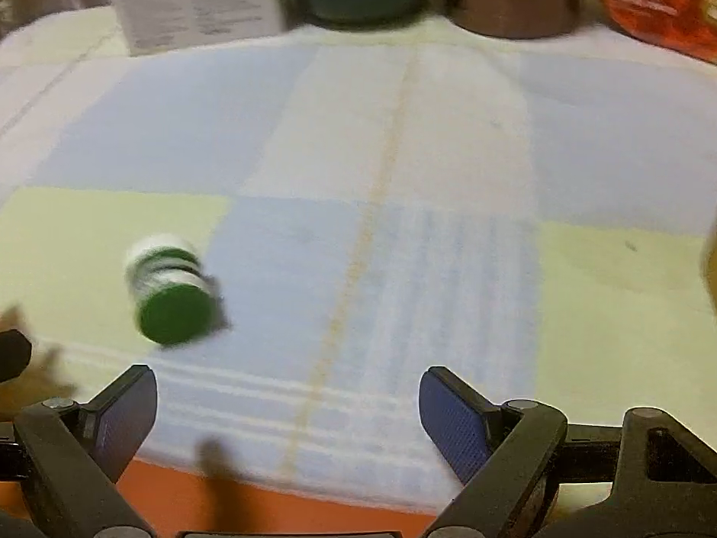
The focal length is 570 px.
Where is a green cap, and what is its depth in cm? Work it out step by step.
Location: (172, 288)
Edge pixels: (137, 307), (214, 307)
Span in the image = 214 - 137 = 77 px
Actual span ≈ 2.9 cm
Distance from the camera = focal length × actual span / span in the image = 570 × 2.9 / 77 = 21.5 cm
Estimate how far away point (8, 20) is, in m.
1.52
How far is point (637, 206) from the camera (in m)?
0.23
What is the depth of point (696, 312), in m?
0.18
